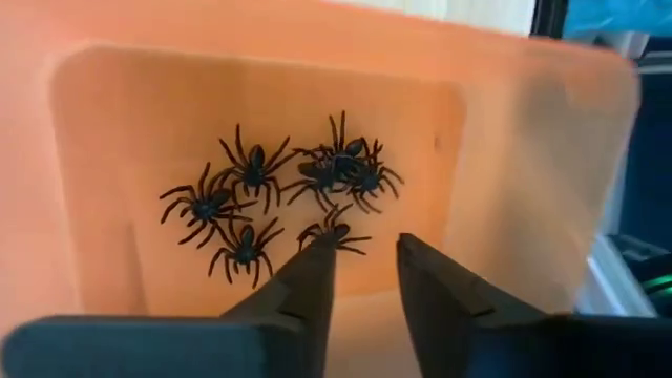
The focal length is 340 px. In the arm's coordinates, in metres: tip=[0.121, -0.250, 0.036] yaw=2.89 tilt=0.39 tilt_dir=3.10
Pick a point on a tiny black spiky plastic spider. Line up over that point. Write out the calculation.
Tiny black spiky plastic spider: at (206, 201)
Spot straight below the gripper: (322, 209)
Gap right in the image ≈ -0.048 m
Gap up in the image ≈ 0.010 m
Image right, in the arm's axes = (cos(yaw), sin(yaw)) = (cos(2.89), sin(2.89)) = (-0.969, 0.249)
Image up, in the arm's axes = (-sin(yaw), cos(yaw)) = (-0.249, -0.969)
Move = gap right * image right + gap up * image up = -0.048 * (-0.969, 0.249) + 0.010 * (-0.249, -0.969) = (0.044, -0.022) m
Goal = tip + move = (0.121, -0.250) + (0.044, -0.022) = (0.165, -0.272) m
Length of the move = sqrt(0.044^2 + (-0.022)^2) = 0.049 m
Lined up to begin with (within 0.02 m)? 0.049 >= 0.02, so no
